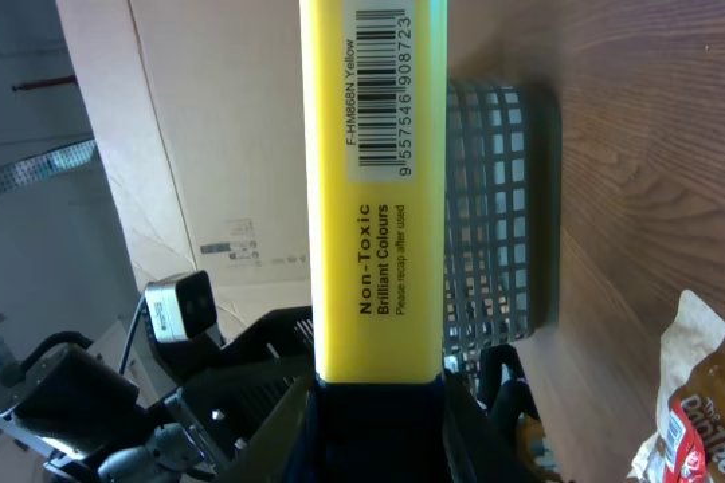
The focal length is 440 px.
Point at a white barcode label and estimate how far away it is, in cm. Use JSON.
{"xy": [385, 133], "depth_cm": 7.6}
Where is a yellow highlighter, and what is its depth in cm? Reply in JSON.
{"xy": [373, 40], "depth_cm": 7.3}
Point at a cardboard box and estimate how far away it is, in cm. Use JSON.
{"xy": [189, 62], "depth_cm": 80.5}
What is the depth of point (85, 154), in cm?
260.5
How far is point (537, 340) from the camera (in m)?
0.70
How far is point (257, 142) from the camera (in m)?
0.85
